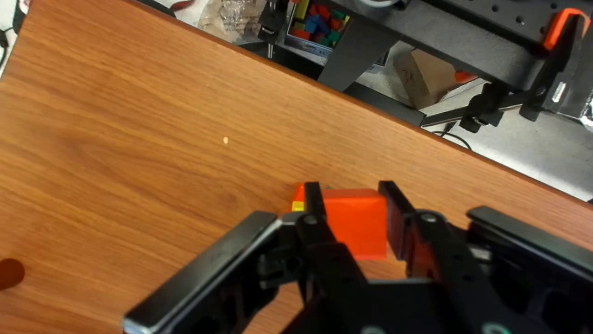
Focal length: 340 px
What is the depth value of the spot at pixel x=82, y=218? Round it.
roughly 0.30 m
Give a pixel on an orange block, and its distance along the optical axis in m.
x=356, y=228, 0.17 m
